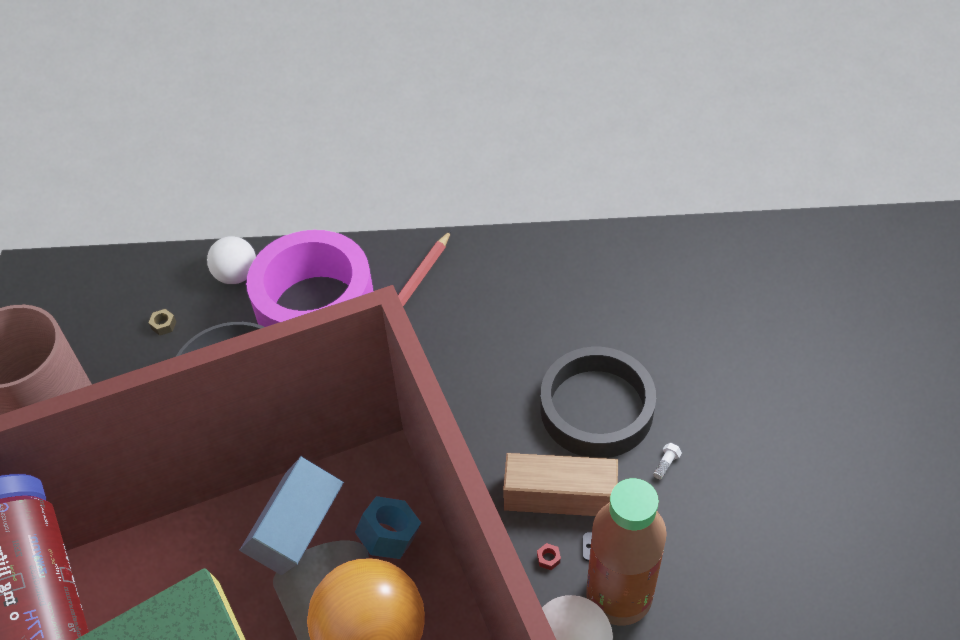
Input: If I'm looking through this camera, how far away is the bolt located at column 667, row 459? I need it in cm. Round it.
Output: about 88 cm
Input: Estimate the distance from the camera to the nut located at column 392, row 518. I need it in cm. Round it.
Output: about 82 cm
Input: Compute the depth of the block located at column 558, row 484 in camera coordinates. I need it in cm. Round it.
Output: about 84 cm
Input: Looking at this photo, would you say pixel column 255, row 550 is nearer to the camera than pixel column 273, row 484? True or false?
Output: true
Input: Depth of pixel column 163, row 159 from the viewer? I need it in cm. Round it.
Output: about 220 cm
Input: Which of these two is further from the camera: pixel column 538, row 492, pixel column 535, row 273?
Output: pixel column 535, row 273
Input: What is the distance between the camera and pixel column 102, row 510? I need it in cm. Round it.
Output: about 83 cm
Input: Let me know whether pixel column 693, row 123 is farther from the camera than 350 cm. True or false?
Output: false
